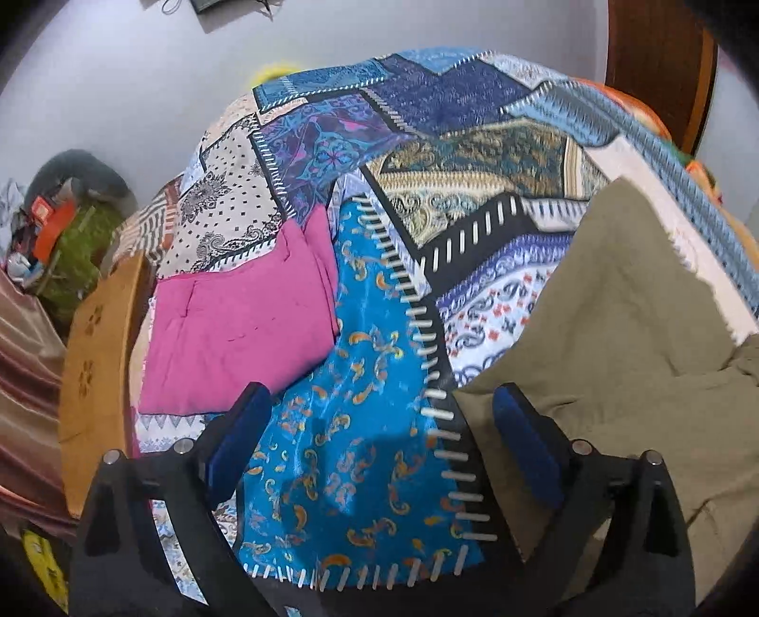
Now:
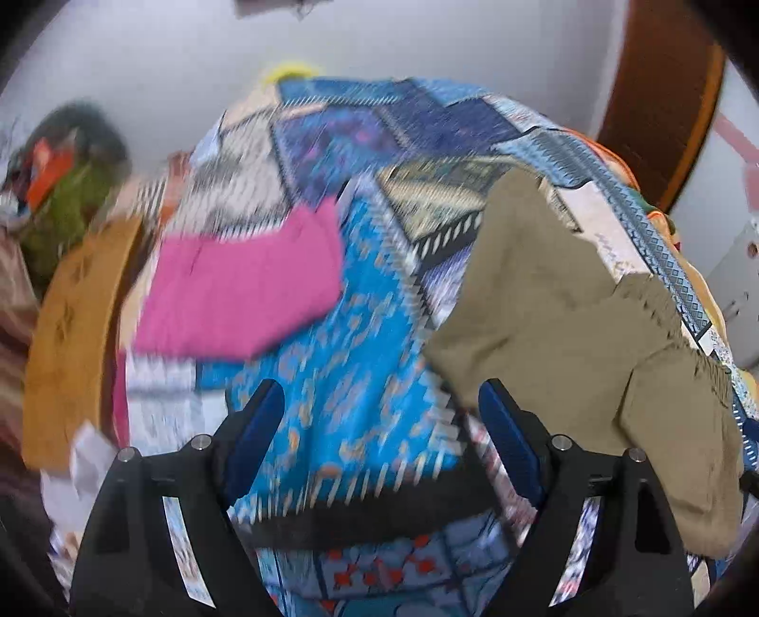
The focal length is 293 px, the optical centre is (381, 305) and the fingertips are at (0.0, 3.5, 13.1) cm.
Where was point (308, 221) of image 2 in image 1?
[296, 240]
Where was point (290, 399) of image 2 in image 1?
[293, 467]
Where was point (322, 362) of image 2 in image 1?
[324, 421]
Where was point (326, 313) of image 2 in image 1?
[325, 355]
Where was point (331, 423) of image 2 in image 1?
[335, 503]
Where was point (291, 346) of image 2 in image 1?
[291, 400]
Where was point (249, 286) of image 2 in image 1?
[242, 328]
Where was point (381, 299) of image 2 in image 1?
[387, 335]
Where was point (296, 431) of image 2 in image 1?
[302, 505]
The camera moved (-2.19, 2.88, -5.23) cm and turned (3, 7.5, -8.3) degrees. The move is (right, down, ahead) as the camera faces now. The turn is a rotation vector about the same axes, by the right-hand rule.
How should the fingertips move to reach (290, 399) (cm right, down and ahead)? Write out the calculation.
Same point in image 1: (293, 467)
Lens distortion: too large to triangulate
Estimated depth ≈ 18.9 cm
Right of the camera ≈ -6.3 cm
Down from the camera ≈ 6.5 cm
From the fingertips = (right, down, depth) - fingertips = (-6.3, 6.5, 18.9) - (0.0, 3.5, 13.1) = (-6.3, 3.0, 5.8) cm
Is that point where the fingertips would close? no
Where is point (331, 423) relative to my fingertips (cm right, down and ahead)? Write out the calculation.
Same point in image 1: (335, 503)
Lens distortion: too large to triangulate
Estimated depth ≈ 16.1 cm
Right of the camera ≈ -3.0 cm
Down from the camera ≈ 6.9 cm
From the fingertips = (right, down, depth) - fingertips = (-3.0, 6.9, 16.1) - (0.0, 3.5, 13.1) = (-3.0, 3.4, 3.0) cm
Is that point where the fingertips would close? no
